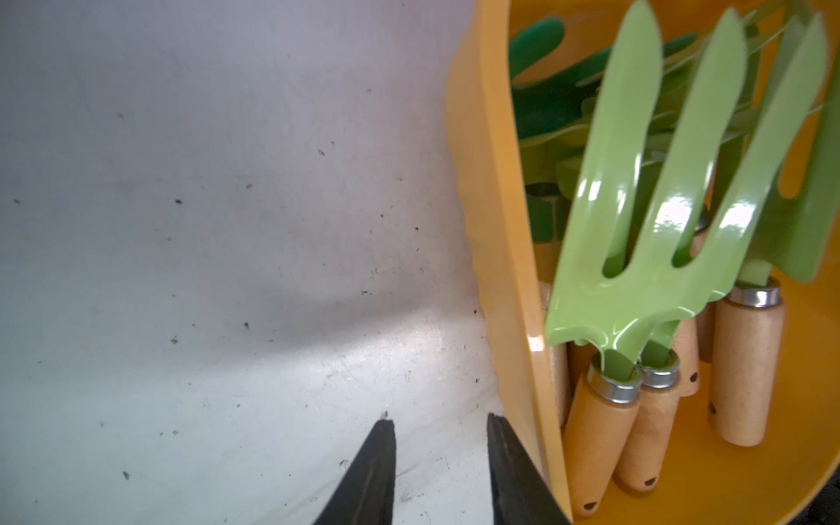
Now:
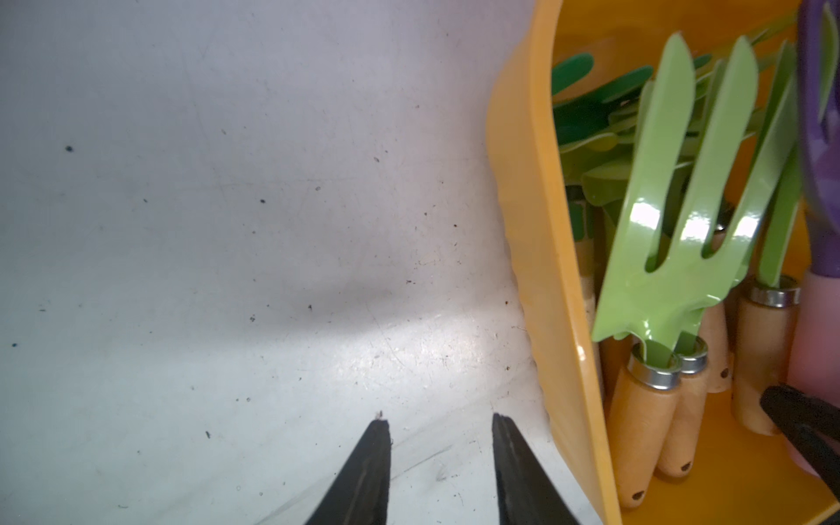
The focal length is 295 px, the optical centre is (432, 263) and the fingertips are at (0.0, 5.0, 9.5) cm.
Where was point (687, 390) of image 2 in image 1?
[652, 405]
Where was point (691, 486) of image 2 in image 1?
[655, 500]
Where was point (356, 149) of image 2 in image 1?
[295, 140]
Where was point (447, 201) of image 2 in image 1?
[407, 200]
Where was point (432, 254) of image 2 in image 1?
[391, 261]
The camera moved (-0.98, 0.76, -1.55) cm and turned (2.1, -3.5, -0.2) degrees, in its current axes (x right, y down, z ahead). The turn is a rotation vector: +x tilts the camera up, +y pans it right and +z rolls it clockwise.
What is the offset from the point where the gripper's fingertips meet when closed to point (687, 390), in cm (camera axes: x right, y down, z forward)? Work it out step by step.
Match in image 1: (652, 405)
Lens distortion: small
Corrected for the turn = (652, 405) rotated by (-2.1, 3.5, 0.2) degrees = (686, 427)
Parallax in y = 427 - 390 = 37 px
Pixels from centre = 427 - 263 = 164 px
Depth = (focal length · move down - pixels from centre · move ahead) / parallax = (295 · 0.76 - 164 · (-1.55)) / 37 = (224.2 - (-254.2)) / 37 = 478.4 / 37 = 12.9 cm
Right of the camera ≈ 11.1 cm
Down from the camera ≈ 5.2 cm
Offset = (right, down, depth) - fingertips = (11.1, 5.2, 12.9) - (0.0, 5.0, 9.5) = (11.1, 0.2, 3.4) cm
Between the fingers? no
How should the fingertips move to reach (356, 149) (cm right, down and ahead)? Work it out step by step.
Match in image 1: (295, 140)
Lens distortion: small
Corrected for the turn = (295, 140) rotated by (-2.1, 3.5, 0.2) degrees = (318, 155)
Parallax in x = 318 - 356 = -38 px
Pixels from centre = 318 - 432 = -114 px
Depth = (focal length · move right - pixels from centre · move ahead) / parallax = (295 · (-0.98) - (-114) · (-1.55)) / (-38) = (-289.1 - 176.7) / (-38) = -465.8 / (-38) = 12.3 cm
Right of the camera ≈ -3.2 cm
Down from the camera ≈ -4.5 cm
Offset = (right, down, depth) - fingertips = (-3.2, -4.5, 12.3) - (0.0, 5.0, 9.5) = (-3.2, -9.5, 2.8) cm
Between the fingers? no
